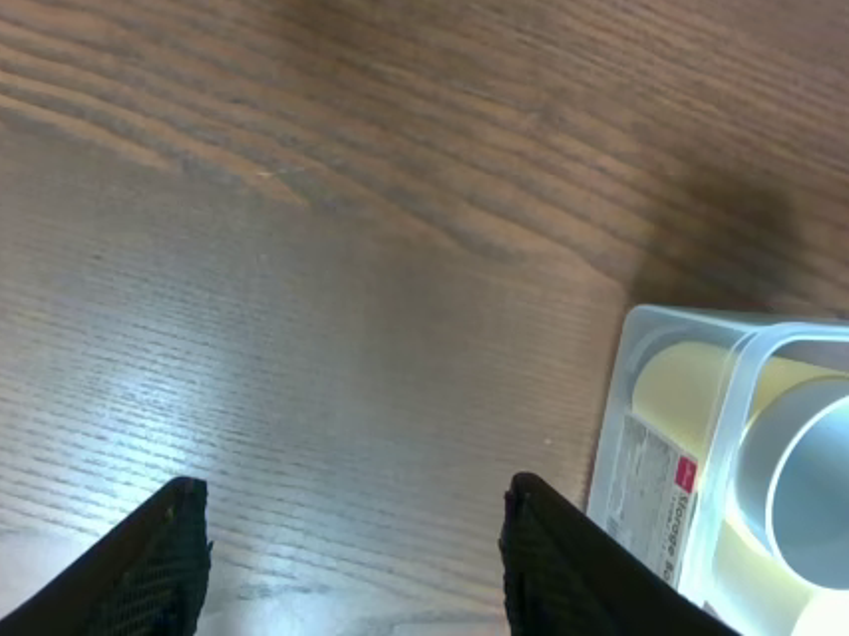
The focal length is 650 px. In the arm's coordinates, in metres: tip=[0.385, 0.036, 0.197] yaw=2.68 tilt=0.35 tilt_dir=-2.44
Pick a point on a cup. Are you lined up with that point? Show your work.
Cup: pixel (846, 477)
Spot straight below the gripper: (273, 292)
Error right in the image ≈ 0.210 m
Error up in the image ≈ -0.058 m
Image right, in the arm's axes = (cos(yaw), sin(yaw)) = (cos(2.68), sin(2.68)) = (-0.895, 0.445)
Image up, in the arm's axes = (-sin(yaw), cos(yaw)) = (-0.445, -0.895)
Move = error right × image right + error up × image up = 0.210 × (-0.895, 0.445) + (-0.058) × (-0.445, -0.895) = (-0.162, 0.145) m
Target = tip + move = (0.385, 0.036) + (-0.162, 0.145) = (0.223, 0.181) m
Distance to move = √((-0.162)² + 0.145²) = 0.217 m
Lined up (within 0.02 m)? 0.217 ≥ 0.02, so no
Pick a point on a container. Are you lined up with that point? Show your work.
Container: pixel (661, 505)
Spot straight below the gripper: (273, 292)
Error right in the image ≈ 0.155 m
Error up in the image ≈ -0.079 m
Image right, in the arm's axes = (cos(yaw), sin(yaw)) = (cos(2.68), sin(2.68)) = (-0.895, 0.445)
Image up, in the arm's axes = (-sin(yaw), cos(yaw)) = (-0.445, -0.895)
Move = error right × image right + error up × image up = 0.155 × (-0.895, 0.445) + (-0.079) × (-0.445, -0.895) = (-0.104, 0.140) m
Target = tip + move = (0.385, 0.036) + (-0.104, 0.140) = (0.281, 0.176) m
Distance to move = √((-0.104)² + 0.140²) = 0.174 m
Lined up (within 0.02 m)? 0.174 ≥ 0.02, so no
